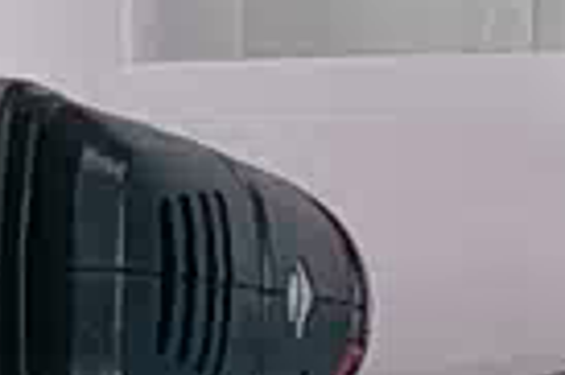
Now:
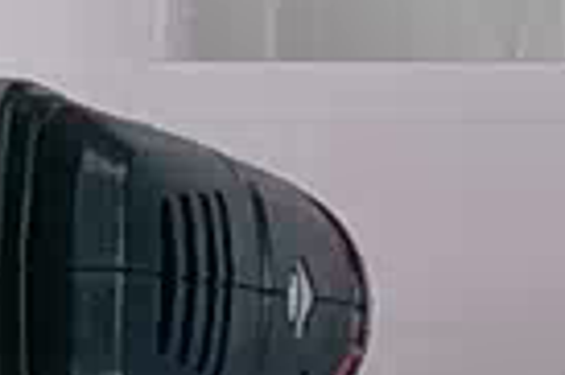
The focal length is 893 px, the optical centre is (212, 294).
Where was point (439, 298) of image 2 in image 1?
[382, 282]
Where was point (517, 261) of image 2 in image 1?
[457, 244]
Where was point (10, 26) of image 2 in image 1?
out of view
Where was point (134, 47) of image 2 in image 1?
[98, 47]
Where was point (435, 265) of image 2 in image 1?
[377, 250]
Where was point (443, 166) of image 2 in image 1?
[383, 154]
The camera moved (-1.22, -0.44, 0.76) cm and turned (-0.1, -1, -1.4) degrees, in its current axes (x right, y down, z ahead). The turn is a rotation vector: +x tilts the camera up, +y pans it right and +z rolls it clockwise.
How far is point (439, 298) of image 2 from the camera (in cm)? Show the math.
In image 1: (382, 282)
Lens distortion: small
With the camera's turn undone = (382, 282) rotated by (0.1, 1, 1.4) degrees = (398, 285)
Parallax in x = 398 - 439 = -41 px
Pixels from centre = 398 - 212 = 186 px
Depth = (focal length · move right - pixels from centre · move ahead) / parallax = (893 · (-1.22) - 186 · 0.76) / (-41) = (-1089.46 - 141.36) / (-41) = -1230.82 / (-41) = 30.0 cm
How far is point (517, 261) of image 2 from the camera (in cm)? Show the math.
In image 1: (457, 244)
Lens distortion: small
With the camera's turn undone = (457, 244) rotated by (0.1, 1, 1.4) degrees = (475, 248)
Parallax in x = 475 - 517 = -42 px
Pixels from centre = 475 - 212 = 263 px
Depth = (focal length · move right - pixels from centre · move ahead) / parallax = (893 · (-1.22) - 263 · 0.76) / (-42) = (-1089.46 - 199.88) / (-42) = -1289.34 / (-42) = 30.7 cm
